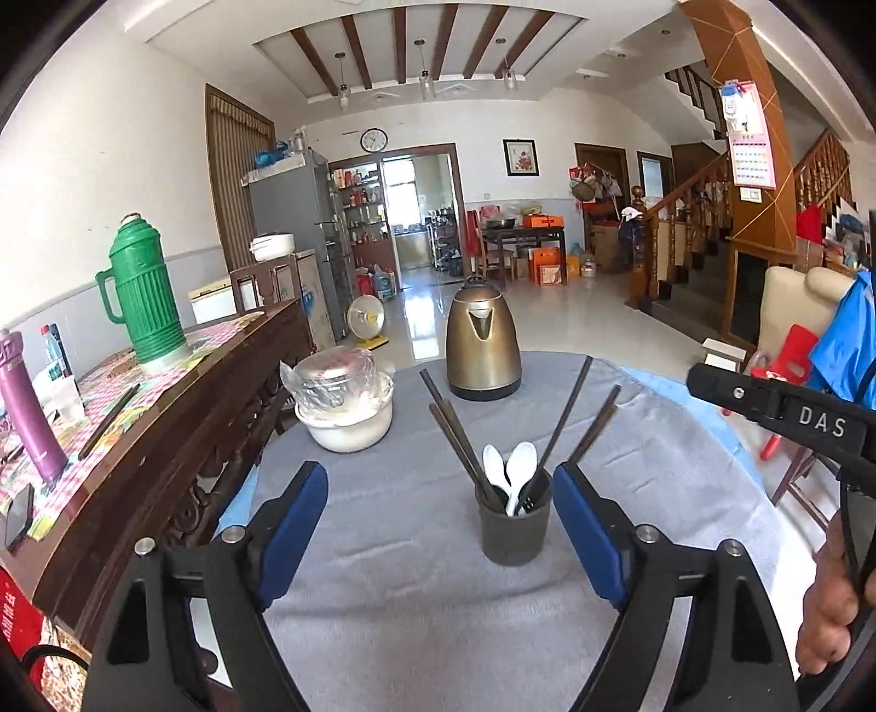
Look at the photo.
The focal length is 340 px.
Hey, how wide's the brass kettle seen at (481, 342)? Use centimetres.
13.6 cm
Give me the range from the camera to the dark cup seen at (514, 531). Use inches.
11.6 in
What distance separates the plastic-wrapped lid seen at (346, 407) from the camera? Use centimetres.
50.8 cm
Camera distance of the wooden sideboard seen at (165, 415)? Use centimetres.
34.7 cm
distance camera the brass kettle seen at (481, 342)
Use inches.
23.9 in
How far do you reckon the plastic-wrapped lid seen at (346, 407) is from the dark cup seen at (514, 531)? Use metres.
0.319 m
